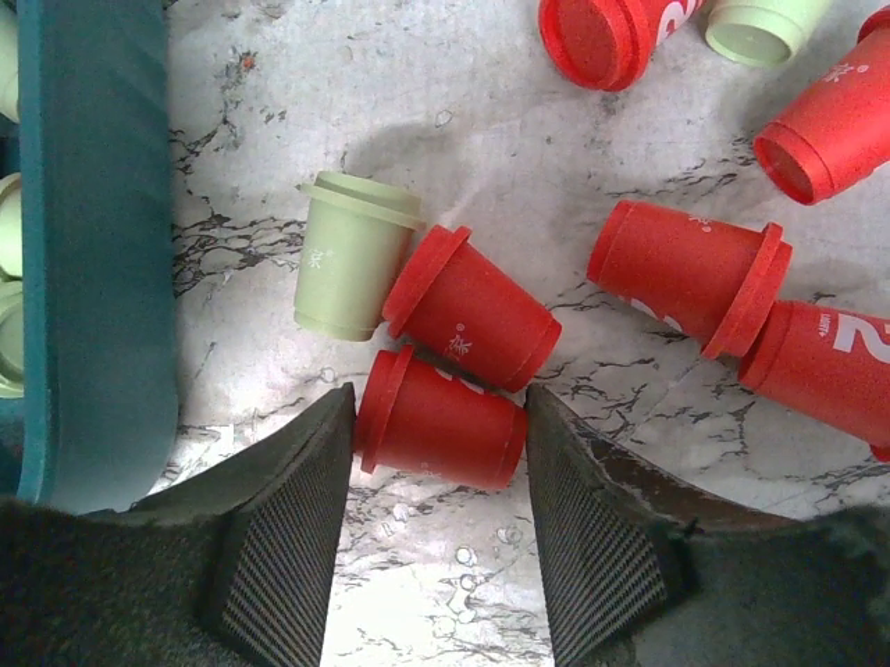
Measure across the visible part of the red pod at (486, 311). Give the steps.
Physical size ≈ 4.3 cm
Endpoints: (404, 269), (552, 346)
Size in the image = sqrt((552 - 404)^2 + (346 - 269)^2) = 167 px
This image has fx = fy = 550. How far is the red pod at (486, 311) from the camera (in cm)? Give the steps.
Distance from the camera = focal length * physical size / size in the image = 550 * 4.3 / 167 = 14.2 cm
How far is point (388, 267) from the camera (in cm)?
14.8
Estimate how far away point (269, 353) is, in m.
0.178
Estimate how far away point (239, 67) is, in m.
0.185
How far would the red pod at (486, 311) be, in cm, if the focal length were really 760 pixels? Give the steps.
Distance from the camera = focal length * physical size / size in the image = 760 * 4.3 / 167 = 19.6 cm
